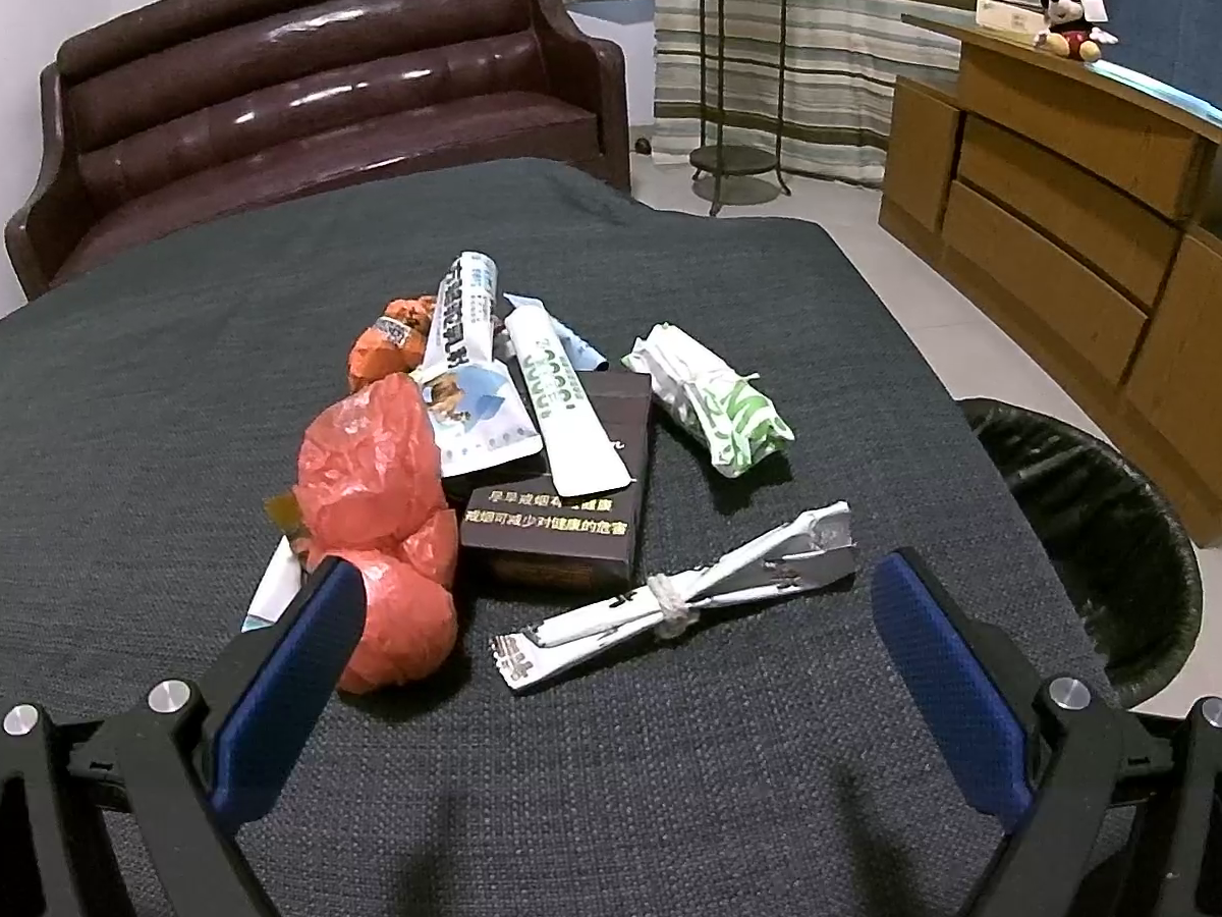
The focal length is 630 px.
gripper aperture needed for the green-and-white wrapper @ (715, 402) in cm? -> 2.8 cm
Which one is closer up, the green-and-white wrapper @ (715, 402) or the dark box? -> the dark box
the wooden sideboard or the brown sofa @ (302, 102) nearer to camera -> the wooden sideboard
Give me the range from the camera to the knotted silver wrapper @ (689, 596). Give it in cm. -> 16.6 cm
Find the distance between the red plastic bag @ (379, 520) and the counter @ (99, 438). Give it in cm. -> 23.0 cm
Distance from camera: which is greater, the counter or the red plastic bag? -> the counter
